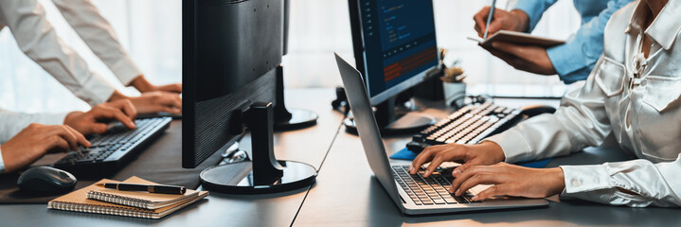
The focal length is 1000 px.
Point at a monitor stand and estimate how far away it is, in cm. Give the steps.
Pixel: (259, 163)
Endpoints: (203, 185), (307, 164)
Size in the image = √((307 - 203)² + (185 - 164)²) = 106 px
Actual size ≈ 16.8 cm
Distance from the camera = focal length · actual size / size in the image = 1000 · 16.8 / 106 = 158.5 cm
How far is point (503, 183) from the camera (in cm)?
145.6
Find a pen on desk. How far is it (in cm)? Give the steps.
Pixel: (145, 187)
Endpoints: (97, 184), (186, 190)
Size in the image = √((186 - 97)² + (190 - 184)²) = 89 px
Actual size ≈ 13.1 cm
Distance from the camera = focal length · actual size / size in the image = 1000 · 13.1 / 89 = 147.2 cm
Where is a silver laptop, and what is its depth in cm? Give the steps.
Pixel: (400, 177)
Endpoints: (335, 56), (540, 205)
Size in the image = √((540 - 335)² + (205 - 56)²) = 253 px
Actual size ≈ 36.6 cm
Distance from the camera = focal length · actual size / size in the image = 1000 · 36.6 / 253 = 144.7 cm
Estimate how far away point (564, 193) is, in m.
1.466
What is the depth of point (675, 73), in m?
1.551
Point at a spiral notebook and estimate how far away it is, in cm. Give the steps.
Pixel: (125, 198)
Endpoints: (49, 201), (203, 198)
Size in the image = √((203 - 49)² + (201 - 198)²) = 154 px
Actual size ≈ 22.3 cm
Distance from the camera = focal length · actual size / size in the image = 1000 · 22.3 / 154 = 144.8 cm
